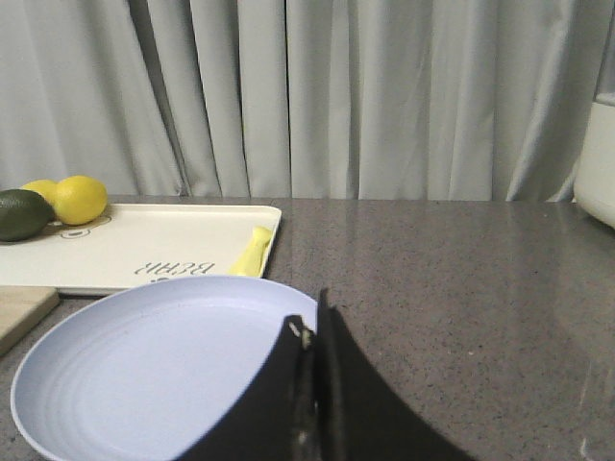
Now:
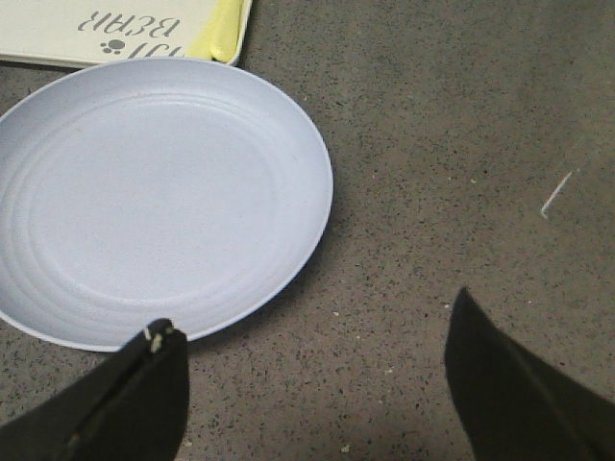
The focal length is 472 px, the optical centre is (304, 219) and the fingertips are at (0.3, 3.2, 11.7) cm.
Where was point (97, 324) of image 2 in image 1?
out of view
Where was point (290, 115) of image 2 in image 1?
[304, 307]
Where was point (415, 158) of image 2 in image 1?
[416, 340]
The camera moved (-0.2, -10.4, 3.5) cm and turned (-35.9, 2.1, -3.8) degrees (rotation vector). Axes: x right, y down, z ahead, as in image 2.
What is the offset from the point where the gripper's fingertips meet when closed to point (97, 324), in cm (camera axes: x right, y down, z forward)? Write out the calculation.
Match in image 1: out of view, so can't triangulate
Depth ≈ 25.9 cm
Right of the camera ≈ -11.2 cm
Down from the camera ≈ 5.7 cm
From the fingertips = (right, down, depth) - fingertips = (-11.2, 5.7, 25.9) - (0.3, 3.2, 11.7) = (-11.5, 2.5, 14.2) cm
Would the fingertips close on that exact spot? no
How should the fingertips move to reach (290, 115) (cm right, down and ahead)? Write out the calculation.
Match in image 1: (304, 307)
Lens distortion: small
Without the rotation = (304, 307) rotated by (35.9, -2.1, 3.8) degrees = (290, -5)
Parallax in y = -5 - 115 = -120 px
Pixels from centre = -5 - 219 = -224 px
Depth = (focal length × move down - pixels from centre × move ahead) / parallax = (472 × (-10.4) - (-224) × 3.5) / (-120) = (-4908.8 - (-784)) / (-120) = -4124.8 / (-120) = 34.4 cm
Right of the camera = (x - centre x) × depth / focal length = (290 - 304) × 34.4 / 472 = -1.0 cm
Down from the camera = (y - centre y) × depth / focal length = (115 - 219) × 34.4 / 472 = -7.6 cm
From the fingertips = (right, down, depth) - fingertips = (-1.0, -7.6, 34.4) - (0.3, 3.2, 11.7) = (-1.3, -10.8, 22.7) cm
Would the fingertips close on that exact spot? no
